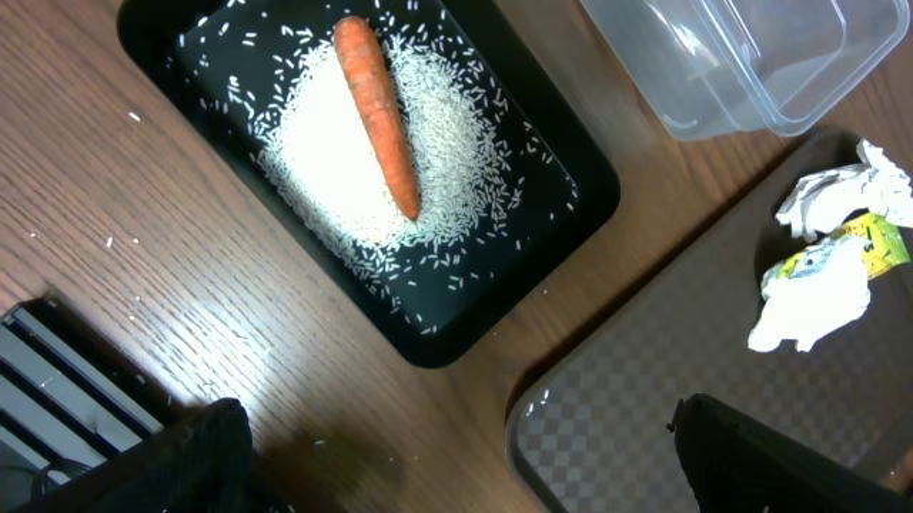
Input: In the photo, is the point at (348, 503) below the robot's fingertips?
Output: yes
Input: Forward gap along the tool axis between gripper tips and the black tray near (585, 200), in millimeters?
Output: 257 millimeters
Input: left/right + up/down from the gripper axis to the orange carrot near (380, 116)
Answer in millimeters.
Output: left 50 millimeters, up 25 millimeters
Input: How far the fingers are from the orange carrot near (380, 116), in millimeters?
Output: 233 millimeters
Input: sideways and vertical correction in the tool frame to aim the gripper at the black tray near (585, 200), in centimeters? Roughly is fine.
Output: right 9 centimeters, down 4 centimeters
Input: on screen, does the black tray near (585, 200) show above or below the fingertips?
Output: above
